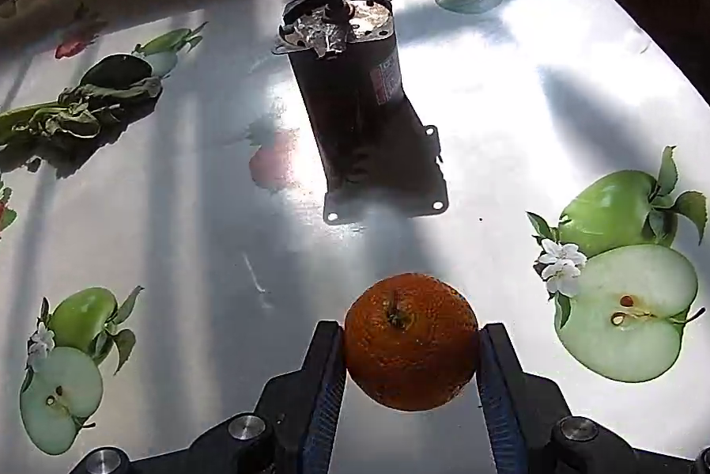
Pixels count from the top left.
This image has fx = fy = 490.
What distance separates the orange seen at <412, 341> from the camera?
about 10.6 centimeters
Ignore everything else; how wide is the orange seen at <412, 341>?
about 3.2 centimeters
